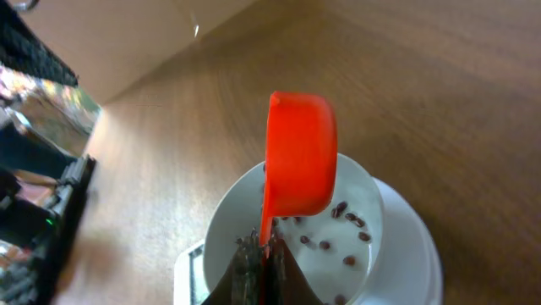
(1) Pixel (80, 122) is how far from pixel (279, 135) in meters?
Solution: About 2.711 metres apart.
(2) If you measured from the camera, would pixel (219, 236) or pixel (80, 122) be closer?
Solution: That would be pixel (219, 236).
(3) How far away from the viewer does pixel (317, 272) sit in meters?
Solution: The camera is 0.186 metres from pixel (317, 272).
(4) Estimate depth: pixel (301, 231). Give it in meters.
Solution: That's 0.211 metres.
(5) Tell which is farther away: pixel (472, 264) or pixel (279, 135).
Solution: The farther one is pixel (472, 264).
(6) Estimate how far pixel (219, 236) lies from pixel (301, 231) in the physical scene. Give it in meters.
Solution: Just about 0.062 metres.
